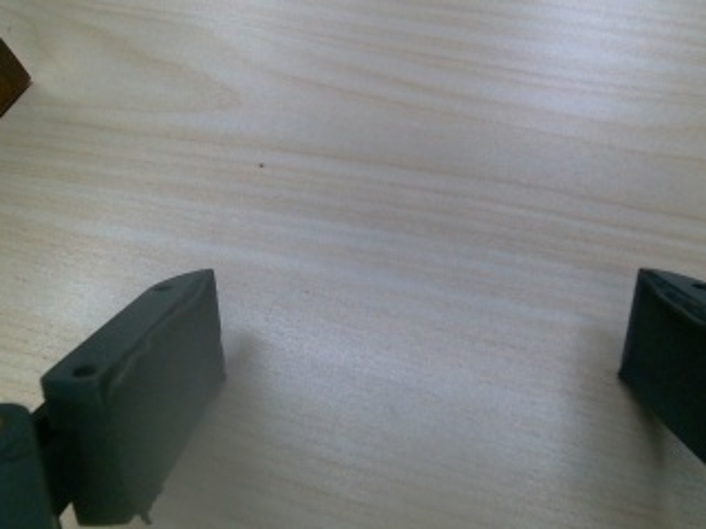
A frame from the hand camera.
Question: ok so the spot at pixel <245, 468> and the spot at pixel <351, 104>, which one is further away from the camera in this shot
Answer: the spot at pixel <351, 104>

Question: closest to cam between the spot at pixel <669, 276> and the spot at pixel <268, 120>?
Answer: the spot at pixel <669, 276>

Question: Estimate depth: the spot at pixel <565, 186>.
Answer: about 12.3 centimetres

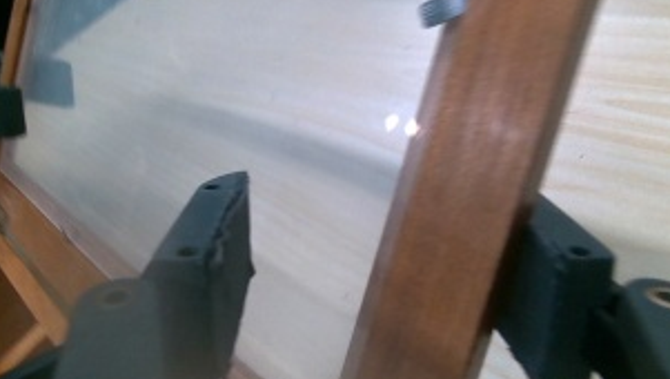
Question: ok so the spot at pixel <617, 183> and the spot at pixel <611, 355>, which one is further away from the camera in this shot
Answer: the spot at pixel <617, 183>

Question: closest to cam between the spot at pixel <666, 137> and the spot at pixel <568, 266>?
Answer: the spot at pixel <568, 266>

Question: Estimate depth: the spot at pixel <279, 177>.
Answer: about 24.4 centimetres

